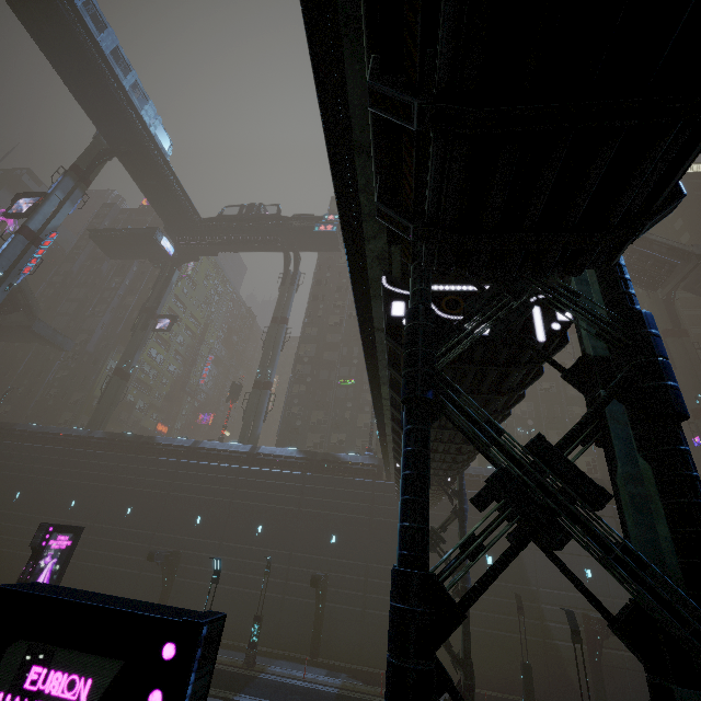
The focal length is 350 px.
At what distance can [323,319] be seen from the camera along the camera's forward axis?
5056cm

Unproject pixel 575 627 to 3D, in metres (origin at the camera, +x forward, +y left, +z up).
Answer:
(14.16, -9.10, -11.18)

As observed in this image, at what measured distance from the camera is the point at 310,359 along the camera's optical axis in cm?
4744

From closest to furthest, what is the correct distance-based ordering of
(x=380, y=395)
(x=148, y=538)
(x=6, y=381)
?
(x=380, y=395)
(x=148, y=538)
(x=6, y=381)

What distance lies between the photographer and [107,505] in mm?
31188

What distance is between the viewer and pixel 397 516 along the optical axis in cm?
2777

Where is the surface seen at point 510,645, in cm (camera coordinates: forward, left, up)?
(2312, -1059, -1948)

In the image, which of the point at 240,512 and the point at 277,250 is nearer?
the point at 240,512

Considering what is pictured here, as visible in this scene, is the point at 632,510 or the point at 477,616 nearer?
the point at 632,510

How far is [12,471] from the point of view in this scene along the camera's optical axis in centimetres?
3375

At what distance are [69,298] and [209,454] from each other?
153 ft

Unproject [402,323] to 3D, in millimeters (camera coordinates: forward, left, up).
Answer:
(6598, -979, 505)

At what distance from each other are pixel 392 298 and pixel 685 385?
42442 mm

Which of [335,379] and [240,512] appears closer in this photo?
[240,512]

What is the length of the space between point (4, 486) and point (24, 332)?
73.6 ft

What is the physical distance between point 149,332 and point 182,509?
85.3 feet

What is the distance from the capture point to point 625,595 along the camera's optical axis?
78.3 ft

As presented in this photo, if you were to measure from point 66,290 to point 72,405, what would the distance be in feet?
80.5

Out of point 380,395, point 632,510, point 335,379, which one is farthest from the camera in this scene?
point 335,379

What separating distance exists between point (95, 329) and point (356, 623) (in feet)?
181

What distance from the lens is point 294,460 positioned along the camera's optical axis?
3144 centimetres

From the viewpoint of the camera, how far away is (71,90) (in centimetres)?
3328

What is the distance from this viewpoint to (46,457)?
34.0 meters
